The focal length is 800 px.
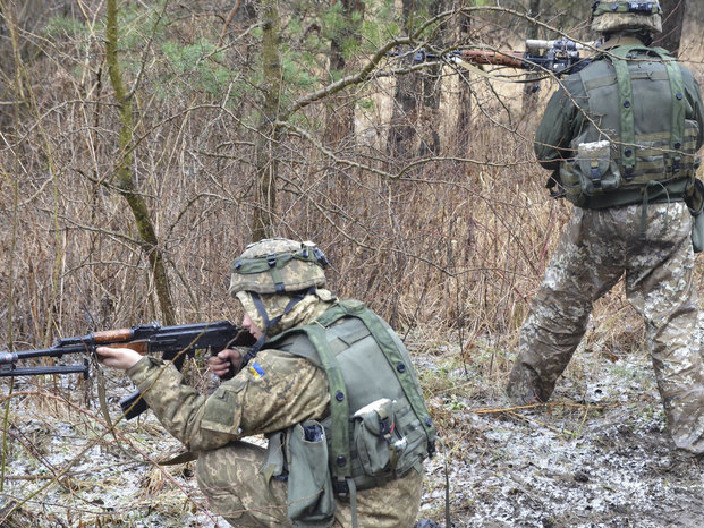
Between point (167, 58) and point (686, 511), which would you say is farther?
point (167, 58)

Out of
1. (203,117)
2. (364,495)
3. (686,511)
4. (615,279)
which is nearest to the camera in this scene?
(364,495)

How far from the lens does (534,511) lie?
3.64m

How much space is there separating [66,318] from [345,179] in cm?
192

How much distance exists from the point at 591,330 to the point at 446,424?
1.80 metres

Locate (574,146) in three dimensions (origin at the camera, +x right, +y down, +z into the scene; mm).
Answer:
(1167, -616, 4232)

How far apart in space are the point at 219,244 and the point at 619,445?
2467 mm

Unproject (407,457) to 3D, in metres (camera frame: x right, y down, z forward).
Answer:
(0.19, 0.66, 2.73)

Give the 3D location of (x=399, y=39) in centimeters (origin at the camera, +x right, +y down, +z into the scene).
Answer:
(24, -113, 404)

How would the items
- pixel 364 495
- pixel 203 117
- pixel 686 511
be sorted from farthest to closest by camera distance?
1. pixel 203 117
2. pixel 686 511
3. pixel 364 495

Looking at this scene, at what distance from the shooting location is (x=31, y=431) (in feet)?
13.3

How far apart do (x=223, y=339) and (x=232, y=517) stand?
2.12ft

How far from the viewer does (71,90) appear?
18.1ft

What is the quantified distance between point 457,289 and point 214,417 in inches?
123

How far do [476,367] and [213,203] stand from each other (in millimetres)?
1965

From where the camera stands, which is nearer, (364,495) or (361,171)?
(364,495)

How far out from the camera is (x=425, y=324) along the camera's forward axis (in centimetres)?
557

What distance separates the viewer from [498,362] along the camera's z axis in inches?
201

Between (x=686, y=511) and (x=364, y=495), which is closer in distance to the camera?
(x=364, y=495)

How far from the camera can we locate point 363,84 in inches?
170

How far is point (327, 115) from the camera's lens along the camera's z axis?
206 inches

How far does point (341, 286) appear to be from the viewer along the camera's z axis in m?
4.92

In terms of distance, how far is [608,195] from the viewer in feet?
13.8
